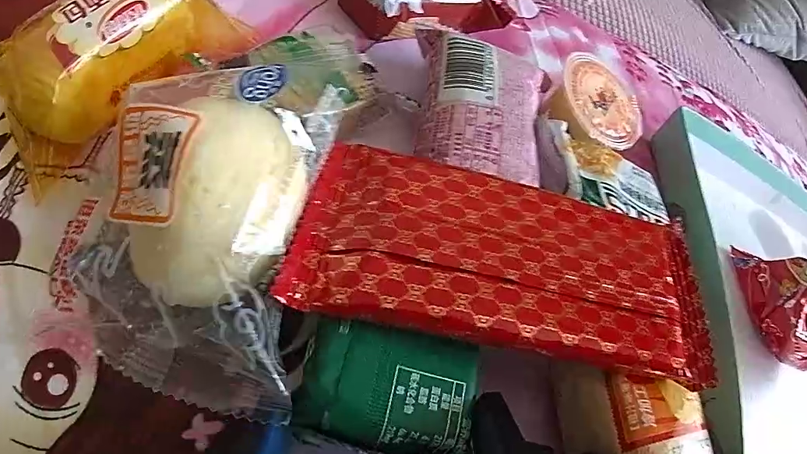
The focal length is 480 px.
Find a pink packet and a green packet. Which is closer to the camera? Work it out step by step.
Pink packet: at (477, 111), depth ~ 15.3 cm
Green packet: at (386, 392), depth ~ 11.0 cm
Comparison: 11.0 < 15.3
Closer to the camera: green packet
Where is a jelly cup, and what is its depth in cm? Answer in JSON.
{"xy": [600, 101], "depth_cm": 18.3}
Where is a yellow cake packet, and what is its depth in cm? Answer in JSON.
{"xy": [107, 41], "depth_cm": 12.1}
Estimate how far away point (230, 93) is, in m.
0.113
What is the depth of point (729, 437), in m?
0.131
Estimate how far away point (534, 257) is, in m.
0.120
